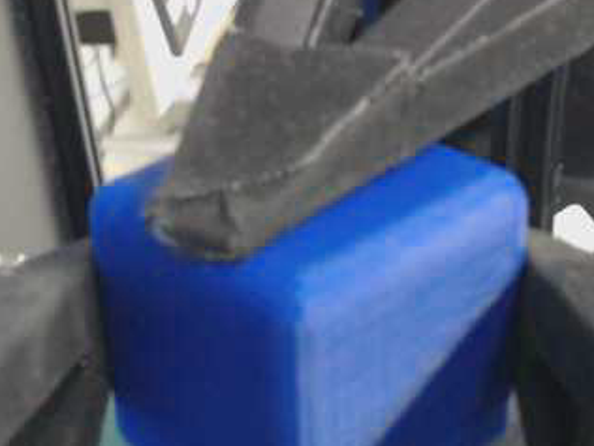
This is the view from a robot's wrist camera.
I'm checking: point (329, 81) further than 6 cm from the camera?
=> yes
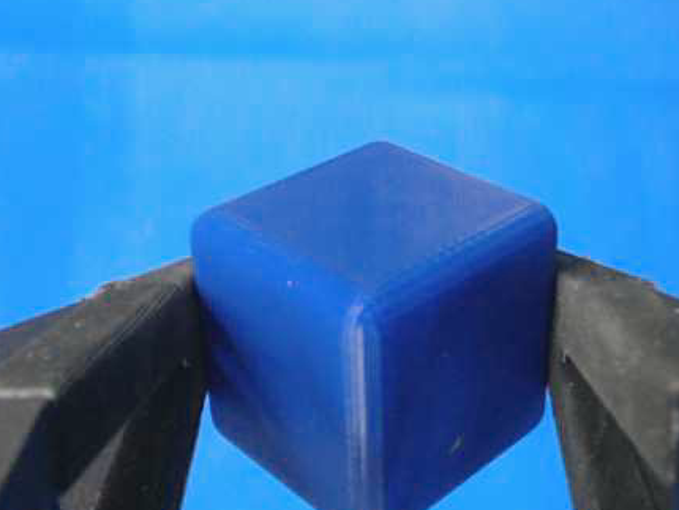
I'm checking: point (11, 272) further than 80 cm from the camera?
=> no
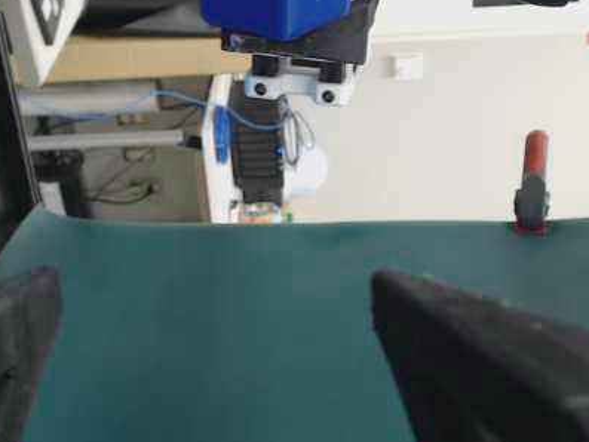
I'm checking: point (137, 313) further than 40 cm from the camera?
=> yes
